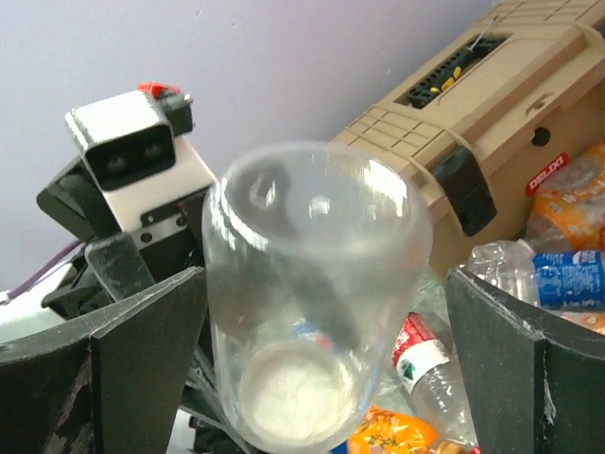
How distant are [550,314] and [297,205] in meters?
0.074

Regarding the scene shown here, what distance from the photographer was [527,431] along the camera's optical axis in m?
0.081

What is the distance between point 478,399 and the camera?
0.111 m

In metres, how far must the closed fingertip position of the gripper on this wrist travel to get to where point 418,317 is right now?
0.394

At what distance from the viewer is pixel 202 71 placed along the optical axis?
63.4 cm

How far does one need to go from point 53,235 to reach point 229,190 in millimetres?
659

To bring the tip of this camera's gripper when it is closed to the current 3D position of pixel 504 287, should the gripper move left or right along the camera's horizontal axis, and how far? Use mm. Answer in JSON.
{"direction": "right", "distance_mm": 206}

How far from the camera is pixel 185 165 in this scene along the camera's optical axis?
235 millimetres

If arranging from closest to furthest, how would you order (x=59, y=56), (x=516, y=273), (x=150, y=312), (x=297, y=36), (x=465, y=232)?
(x=150, y=312) < (x=516, y=273) < (x=465, y=232) < (x=59, y=56) < (x=297, y=36)

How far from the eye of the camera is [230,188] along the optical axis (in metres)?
0.121

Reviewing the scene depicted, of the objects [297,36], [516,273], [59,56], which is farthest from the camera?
[297,36]

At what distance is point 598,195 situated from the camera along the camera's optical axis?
0.456 metres

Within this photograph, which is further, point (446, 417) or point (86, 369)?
point (446, 417)

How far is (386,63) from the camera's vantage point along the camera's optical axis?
2.347ft

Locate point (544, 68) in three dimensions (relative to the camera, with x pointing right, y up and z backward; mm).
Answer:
(284, 186, -451)

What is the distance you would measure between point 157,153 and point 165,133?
13 mm

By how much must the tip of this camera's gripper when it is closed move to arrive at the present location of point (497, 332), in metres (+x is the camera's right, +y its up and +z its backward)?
(0.039, -0.008, 0.053)

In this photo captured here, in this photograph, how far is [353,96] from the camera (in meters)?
0.719

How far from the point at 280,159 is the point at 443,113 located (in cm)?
41.8

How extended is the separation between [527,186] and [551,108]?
110 mm

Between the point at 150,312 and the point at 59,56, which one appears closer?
the point at 150,312

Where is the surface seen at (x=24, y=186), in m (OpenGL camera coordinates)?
(-0.402, 0.059, -0.633)

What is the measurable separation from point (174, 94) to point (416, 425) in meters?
0.390

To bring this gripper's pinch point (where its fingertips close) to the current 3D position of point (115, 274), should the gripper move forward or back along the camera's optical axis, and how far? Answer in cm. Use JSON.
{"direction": "forward", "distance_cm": 5.9}

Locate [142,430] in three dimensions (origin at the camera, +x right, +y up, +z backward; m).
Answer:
(-0.039, -0.050, -0.105)

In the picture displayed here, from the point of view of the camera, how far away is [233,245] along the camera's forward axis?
12.0cm

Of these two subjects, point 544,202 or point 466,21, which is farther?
point 466,21
